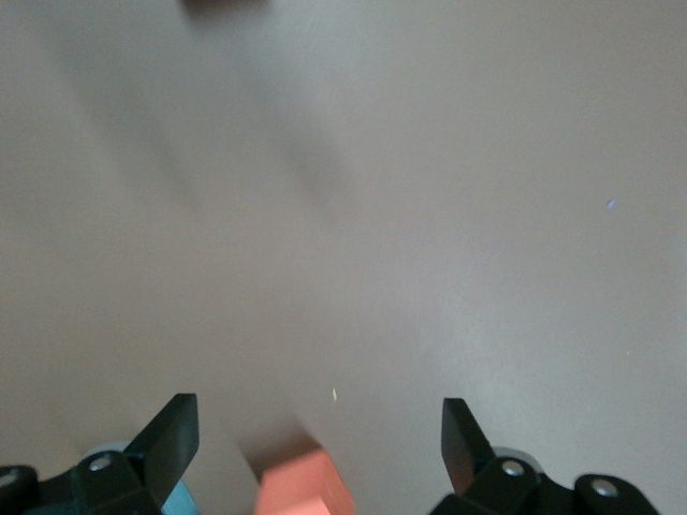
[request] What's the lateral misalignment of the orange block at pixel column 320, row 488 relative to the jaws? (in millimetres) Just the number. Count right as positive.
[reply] -10
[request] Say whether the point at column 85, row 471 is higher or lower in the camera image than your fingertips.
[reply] lower
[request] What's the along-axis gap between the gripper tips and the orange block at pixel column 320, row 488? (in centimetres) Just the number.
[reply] 14.6
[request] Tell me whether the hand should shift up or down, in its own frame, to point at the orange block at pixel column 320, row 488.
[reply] down
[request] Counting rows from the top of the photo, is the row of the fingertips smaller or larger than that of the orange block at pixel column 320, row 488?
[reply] smaller
